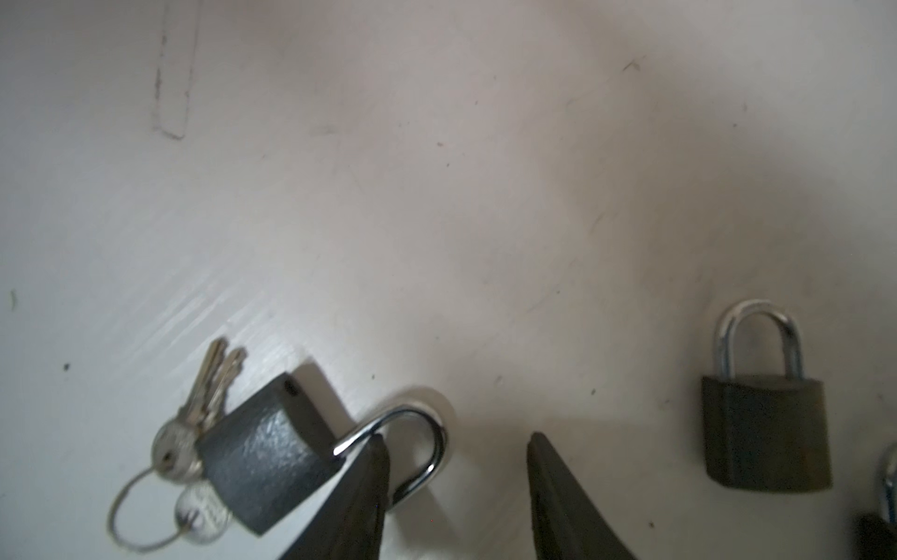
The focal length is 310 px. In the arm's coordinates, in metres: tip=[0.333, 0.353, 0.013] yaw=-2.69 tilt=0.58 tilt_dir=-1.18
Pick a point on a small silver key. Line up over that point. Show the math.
Small silver key: pixel (203, 516)
Where the gripper would land: (455, 444)
Error right in the image ≈ -0.078 m
Error up in the image ≈ -0.020 m
Image right, in the arm's axes = (cos(yaw), sin(yaw)) = (cos(-2.69), sin(-2.69)) = (-0.900, -0.436)
Image up, in the arm's axes = (-sin(yaw), cos(yaw)) = (0.436, -0.900)
Move = error right × image right + error up × image up = -0.078 × (-0.900, -0.436) + (-0.020) × (0.436, -0.900) = (0.061, 0.052) m
Goal = tip + move = (0.333, 0.353) + (0.061, 0.052) = (0.394, 0.405) m
Distance to move = √(0.061² + 0.052²) = 0.080 m
Lined up to begin with (within 0.02 m)? 0.080 ≥ 0.02, so no
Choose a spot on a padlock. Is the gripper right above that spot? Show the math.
Padlock: pixel (764, 413)
Where the gripper would land: (455, 444)
Error right in the image ≈ 0.091 m
Error up in the image ≈ 0.010 m
Image right, in the arm's axes = (cos(yaw), sin(yaw)) = (cos(-2.69), sin(-2.69)) = (-0.900, -0.436)
Image up, in the arm's axes = (-sin(yaw), cos(yaw)) = (0.436, -0.900)
Move = error right × image right + error up × image up = 0.091 × (-0.900, -0.436) + 0.010 × (0.436, -0.900) = (-0.078, -0.049) m
Goal = tip + move = (0.333, 0.353) + (-0.078, -0.049) = (0.255, 0.304) m
Distance to move = √((-0.078)² + (-0.049)²) = 0.092 m
Lined up (within 0.02 m)? 0.092 ≥ 0.02, so no
